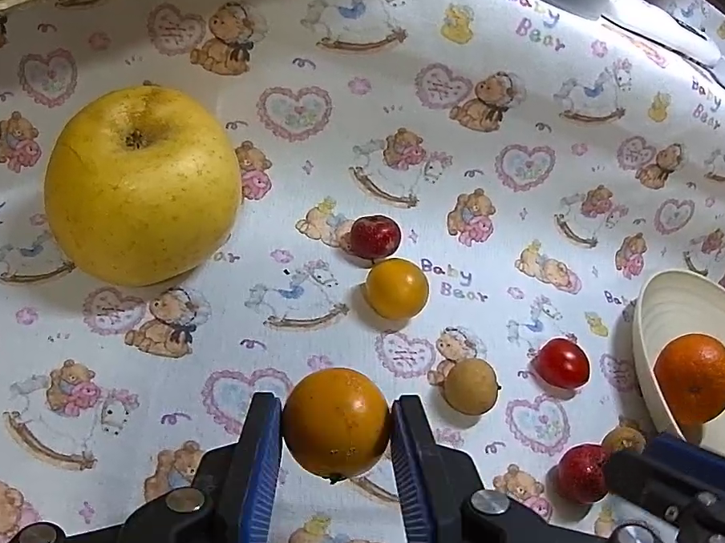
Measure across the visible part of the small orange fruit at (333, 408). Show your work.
Physical size ≈ 2.8 cm
Endpoints: (327, 368), (345, 479)
Size in the image = √((345 − 327)² + (479 − 368)²) = 112 px
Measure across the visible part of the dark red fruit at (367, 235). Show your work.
Physical size ≈ 2.6 cm
Endpoints: (349, 230), (398, 245)
Size in the image = √((398 − 349)² + (245 − 230)²) = 51 px
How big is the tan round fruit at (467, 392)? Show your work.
Physical size ≈ 2.3 cm
Endpoints: (456, 410), (488, 364)
Size in the image = √((488 − 456)² + (410 − 364)²) = 56 px
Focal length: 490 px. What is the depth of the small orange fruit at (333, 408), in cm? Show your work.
Distance from the camera = focal length × physical size / size in the image = 490 × 2.8 / 112 = 12.2 cm
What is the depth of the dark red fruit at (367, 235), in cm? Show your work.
Distance from the camera = focal length × physical size / size in the image = 490 × 2.6 / 51 = 25.0 cm
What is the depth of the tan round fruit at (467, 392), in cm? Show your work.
Distance from the camera = focal length × physical size / size in the image = 490 × 2.3 / 56 = 20.1 cm
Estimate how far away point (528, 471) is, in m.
0.190
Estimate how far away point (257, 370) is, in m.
0.198
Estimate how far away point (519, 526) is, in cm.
7.1
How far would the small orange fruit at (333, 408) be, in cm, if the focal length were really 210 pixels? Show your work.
Distance from the camera = focal length × physical size / size in the image = 210 × 2.8 / 112 = 5.2 cm
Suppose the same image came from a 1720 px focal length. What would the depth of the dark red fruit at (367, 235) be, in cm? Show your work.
Distance from the camera = focal length × physical size / size in the image = 1720 × 2.6 / 51 = 87.7 cm
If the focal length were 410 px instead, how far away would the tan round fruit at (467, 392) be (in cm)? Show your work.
Distance from the camera = focal length × physical size / size in the image = 410 × 2.3 / 56 = 16.8 cm
